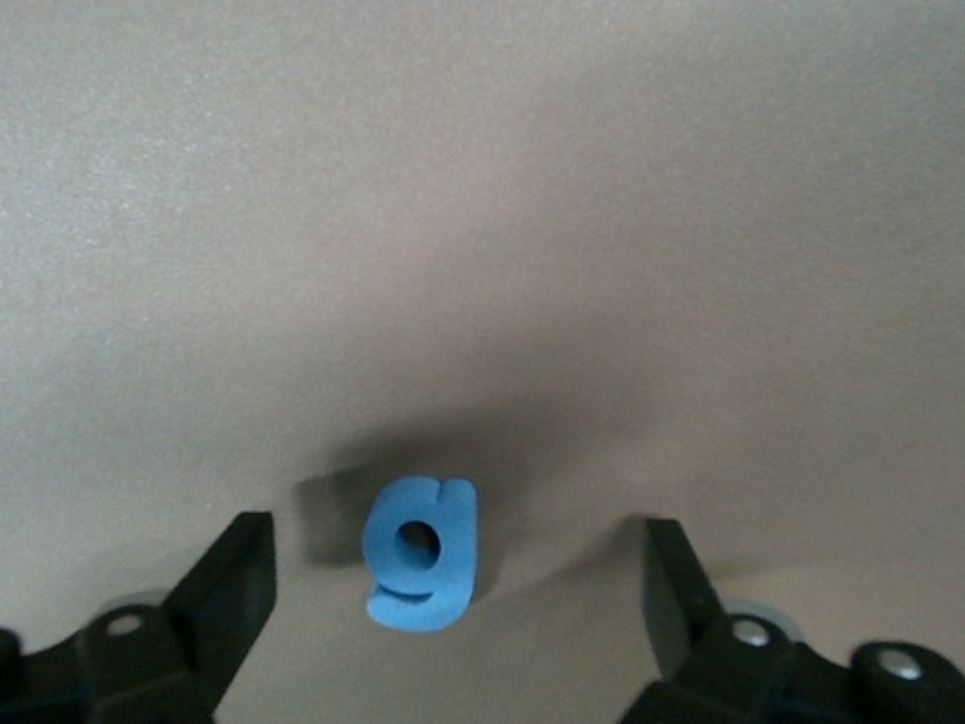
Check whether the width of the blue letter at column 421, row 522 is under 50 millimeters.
Yes
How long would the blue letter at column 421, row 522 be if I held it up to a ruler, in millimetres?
34
